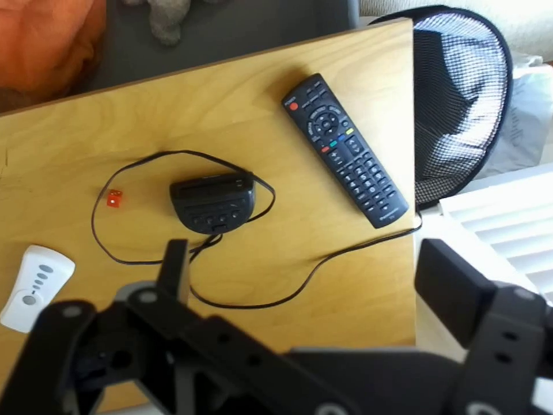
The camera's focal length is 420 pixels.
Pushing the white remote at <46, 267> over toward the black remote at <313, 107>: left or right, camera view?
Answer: Right.
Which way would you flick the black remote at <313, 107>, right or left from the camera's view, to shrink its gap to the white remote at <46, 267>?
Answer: Left.
